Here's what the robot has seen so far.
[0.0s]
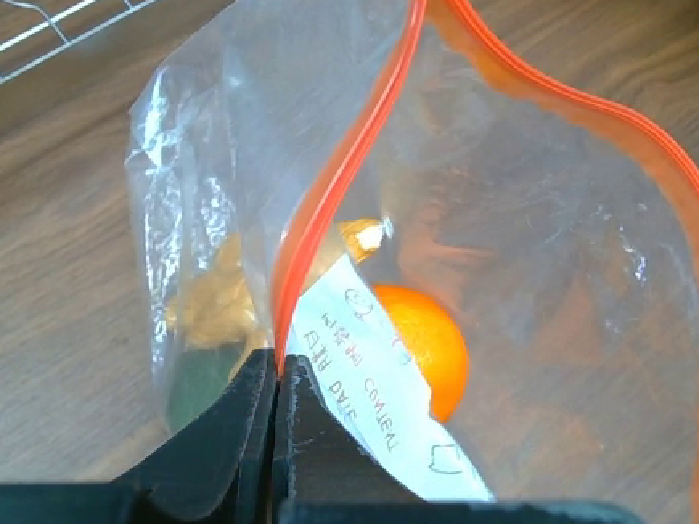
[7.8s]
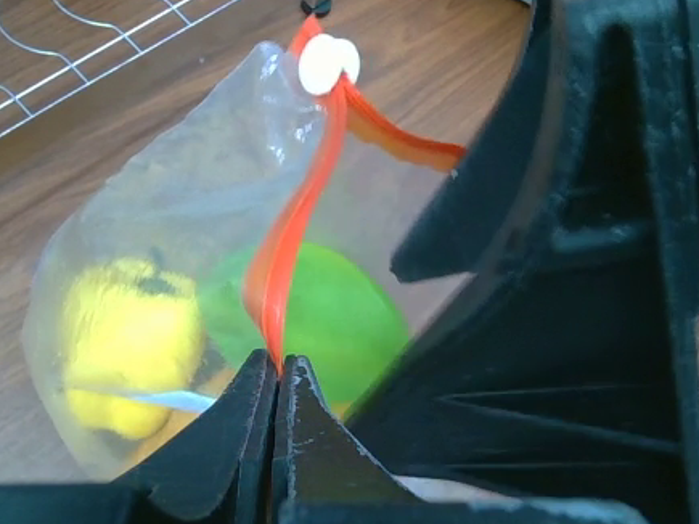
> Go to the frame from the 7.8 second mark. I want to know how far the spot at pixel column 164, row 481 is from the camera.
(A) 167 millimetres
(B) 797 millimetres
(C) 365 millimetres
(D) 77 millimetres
(D) 77 millimetres
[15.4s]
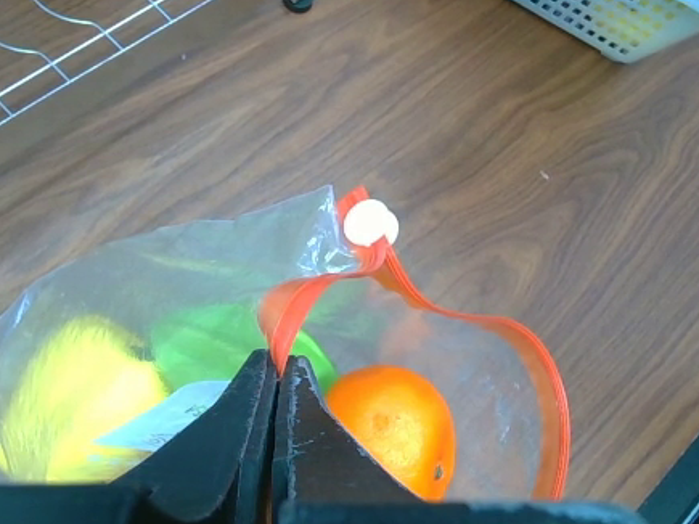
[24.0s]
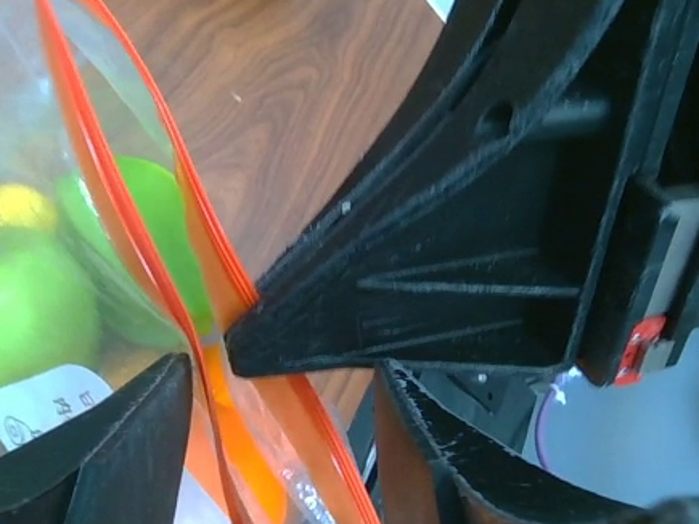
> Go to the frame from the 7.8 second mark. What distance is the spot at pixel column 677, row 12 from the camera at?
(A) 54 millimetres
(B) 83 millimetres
(B) 83 millimetres
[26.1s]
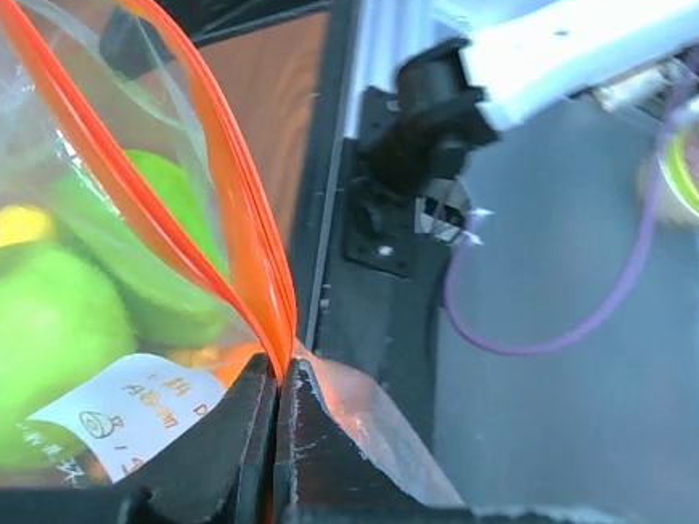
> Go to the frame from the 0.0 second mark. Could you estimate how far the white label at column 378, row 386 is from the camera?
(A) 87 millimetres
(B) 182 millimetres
(B) 182 millimetres
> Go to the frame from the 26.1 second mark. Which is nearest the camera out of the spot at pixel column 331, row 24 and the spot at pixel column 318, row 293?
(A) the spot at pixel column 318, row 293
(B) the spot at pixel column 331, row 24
(A) the spot at pixel column 318, row 293
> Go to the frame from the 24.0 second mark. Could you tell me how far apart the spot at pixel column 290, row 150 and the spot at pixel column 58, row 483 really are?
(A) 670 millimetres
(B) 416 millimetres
(B) 416 millimetres
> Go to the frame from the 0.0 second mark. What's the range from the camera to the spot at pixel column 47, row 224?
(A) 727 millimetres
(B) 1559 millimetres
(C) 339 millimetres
(C) 339 millimetres
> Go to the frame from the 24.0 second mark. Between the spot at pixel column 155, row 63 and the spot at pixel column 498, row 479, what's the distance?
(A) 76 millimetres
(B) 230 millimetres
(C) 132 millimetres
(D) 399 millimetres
(D) 399 millimetres
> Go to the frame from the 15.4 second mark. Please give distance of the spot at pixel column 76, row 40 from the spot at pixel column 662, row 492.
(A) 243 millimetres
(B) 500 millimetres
(B) 500 millimetres
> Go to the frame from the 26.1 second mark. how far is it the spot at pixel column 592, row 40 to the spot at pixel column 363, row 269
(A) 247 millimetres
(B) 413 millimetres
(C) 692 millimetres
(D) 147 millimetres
(A) 247 millimetres
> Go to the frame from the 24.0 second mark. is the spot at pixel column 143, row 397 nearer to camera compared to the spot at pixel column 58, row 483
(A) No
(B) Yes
(A) No
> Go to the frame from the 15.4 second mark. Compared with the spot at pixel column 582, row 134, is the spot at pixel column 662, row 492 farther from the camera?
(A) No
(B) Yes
(A) No
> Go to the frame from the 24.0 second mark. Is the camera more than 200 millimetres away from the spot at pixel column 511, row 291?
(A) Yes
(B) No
(B) No
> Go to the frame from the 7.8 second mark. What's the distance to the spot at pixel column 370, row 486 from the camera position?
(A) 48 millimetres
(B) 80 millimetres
(B) 80 millimetres
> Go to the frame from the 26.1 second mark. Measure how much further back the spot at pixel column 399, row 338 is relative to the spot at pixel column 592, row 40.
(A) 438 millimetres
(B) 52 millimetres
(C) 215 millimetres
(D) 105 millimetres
(D) 105 millimetres
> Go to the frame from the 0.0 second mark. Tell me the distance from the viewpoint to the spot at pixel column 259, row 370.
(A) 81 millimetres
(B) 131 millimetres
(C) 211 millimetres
(B) 131 millimetres
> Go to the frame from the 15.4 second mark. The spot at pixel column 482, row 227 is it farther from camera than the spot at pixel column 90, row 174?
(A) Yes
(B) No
(A) Yes
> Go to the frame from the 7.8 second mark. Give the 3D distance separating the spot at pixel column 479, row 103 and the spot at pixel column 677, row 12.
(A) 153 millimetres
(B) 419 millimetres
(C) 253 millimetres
(B) 419 millimetres
